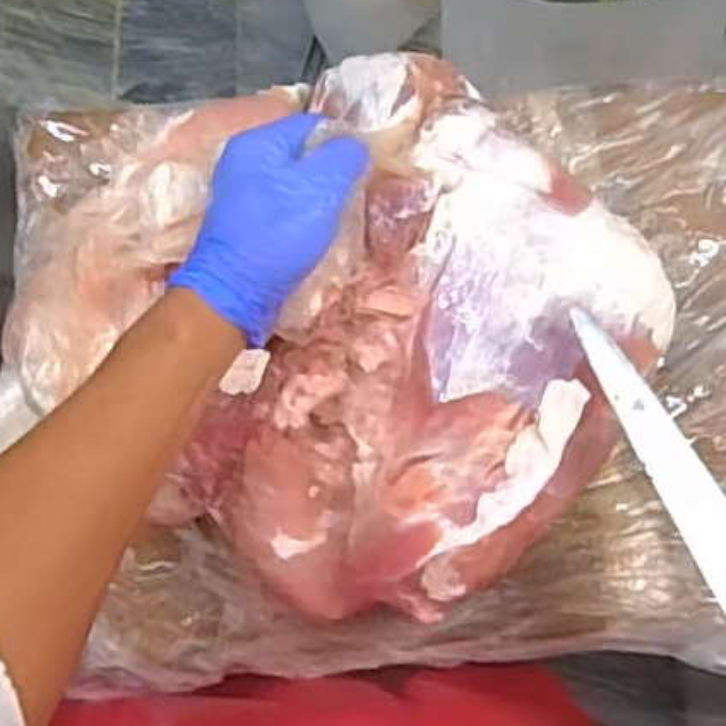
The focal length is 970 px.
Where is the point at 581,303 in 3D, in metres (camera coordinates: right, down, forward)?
(0.119, -0.033, 0.529)

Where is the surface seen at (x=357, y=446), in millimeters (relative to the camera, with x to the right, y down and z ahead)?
(-3, 45, 566)

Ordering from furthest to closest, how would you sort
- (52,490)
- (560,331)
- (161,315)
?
(560,331) → (161,315) → (52,490)

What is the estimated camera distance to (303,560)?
55.8 cm

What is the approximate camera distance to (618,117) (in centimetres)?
73.0

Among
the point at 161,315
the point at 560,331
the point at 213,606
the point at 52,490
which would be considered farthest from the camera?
the point at 213,606

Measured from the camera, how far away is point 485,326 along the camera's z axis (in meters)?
0.533

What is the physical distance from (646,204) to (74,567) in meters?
0.504

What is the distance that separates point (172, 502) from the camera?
1.956 ft

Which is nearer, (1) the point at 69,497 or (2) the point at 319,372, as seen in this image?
(1) the point at 69,497

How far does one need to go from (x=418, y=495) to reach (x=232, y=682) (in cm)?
28.4

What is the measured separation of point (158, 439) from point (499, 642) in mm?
336

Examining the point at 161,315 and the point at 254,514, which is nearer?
the point at 161,315

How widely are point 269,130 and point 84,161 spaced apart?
260 millimetres

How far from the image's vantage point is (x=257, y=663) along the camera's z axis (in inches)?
26.88

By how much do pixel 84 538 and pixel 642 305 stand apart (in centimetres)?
31.8

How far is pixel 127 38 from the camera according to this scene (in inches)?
58.86

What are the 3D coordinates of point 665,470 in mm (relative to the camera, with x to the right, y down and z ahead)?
(150, 51, 494)

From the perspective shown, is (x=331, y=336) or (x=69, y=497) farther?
(x=331, y=336)

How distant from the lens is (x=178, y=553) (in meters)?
0.690

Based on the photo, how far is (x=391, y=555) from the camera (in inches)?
19.76

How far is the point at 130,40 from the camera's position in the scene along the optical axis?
1.497 m
